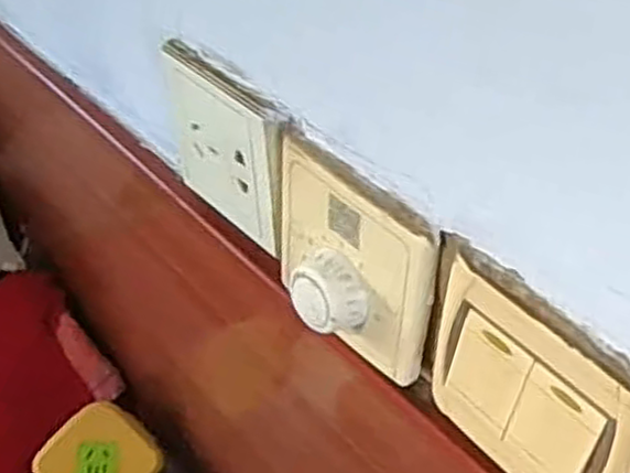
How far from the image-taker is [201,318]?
2.418 ft

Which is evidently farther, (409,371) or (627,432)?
(409,371)

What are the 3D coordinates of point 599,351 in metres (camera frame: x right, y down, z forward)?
(0.088, 0.035, 0.239)

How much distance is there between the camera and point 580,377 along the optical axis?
243 mm

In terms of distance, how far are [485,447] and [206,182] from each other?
7.57 inches

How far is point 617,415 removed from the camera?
0.239m

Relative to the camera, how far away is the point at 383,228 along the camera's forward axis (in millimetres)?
295

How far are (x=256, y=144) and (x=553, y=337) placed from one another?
160mm

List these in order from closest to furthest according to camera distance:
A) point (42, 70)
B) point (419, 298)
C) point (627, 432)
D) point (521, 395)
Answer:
point (627, 432), point (521, 395), point (419, 298), point (42, 70)

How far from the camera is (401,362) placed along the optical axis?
0.328m

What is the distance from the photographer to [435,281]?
0.299 meters

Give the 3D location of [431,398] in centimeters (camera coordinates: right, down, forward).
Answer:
(4.9, 6.8, 33.0)

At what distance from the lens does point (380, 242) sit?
30.1 centimetres

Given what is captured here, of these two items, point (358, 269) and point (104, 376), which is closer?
point (358, 269)

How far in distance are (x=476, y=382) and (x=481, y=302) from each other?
0.035 m

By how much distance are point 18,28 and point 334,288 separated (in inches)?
15.14

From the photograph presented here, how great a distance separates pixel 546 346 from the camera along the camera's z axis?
25.1 centimetres

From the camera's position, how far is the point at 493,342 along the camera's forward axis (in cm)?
27.3

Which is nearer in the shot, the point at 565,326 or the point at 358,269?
the point at 565,326

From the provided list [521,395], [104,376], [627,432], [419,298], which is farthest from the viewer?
[104,376]

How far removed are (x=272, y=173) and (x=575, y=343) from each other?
157 millimetres

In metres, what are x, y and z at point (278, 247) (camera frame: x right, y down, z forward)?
(-0.017, 0.005, 0.368)

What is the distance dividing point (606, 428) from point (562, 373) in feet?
0.071
